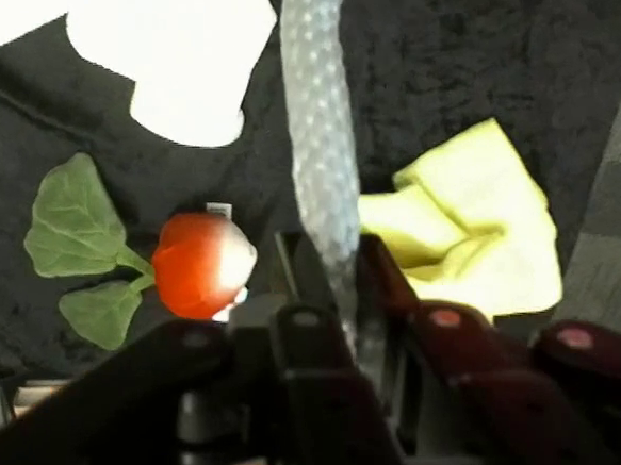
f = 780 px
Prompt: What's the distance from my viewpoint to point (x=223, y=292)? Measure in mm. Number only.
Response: 577

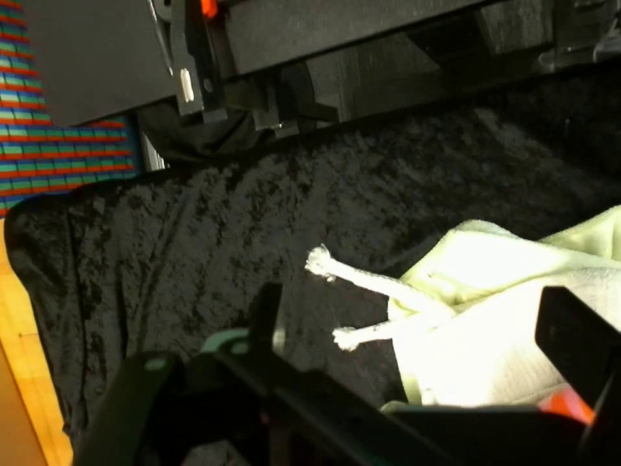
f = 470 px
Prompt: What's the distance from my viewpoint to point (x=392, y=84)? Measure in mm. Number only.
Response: 1272

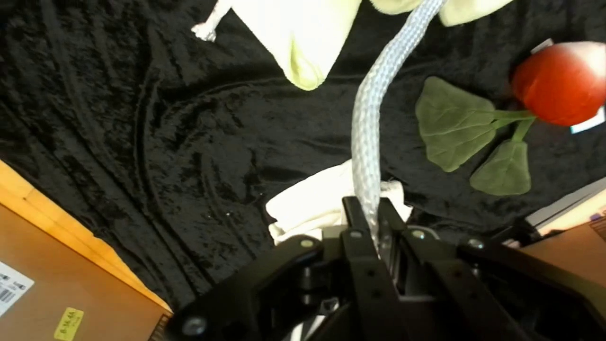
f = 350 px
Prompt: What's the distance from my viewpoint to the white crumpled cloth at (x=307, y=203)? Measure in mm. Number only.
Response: 474

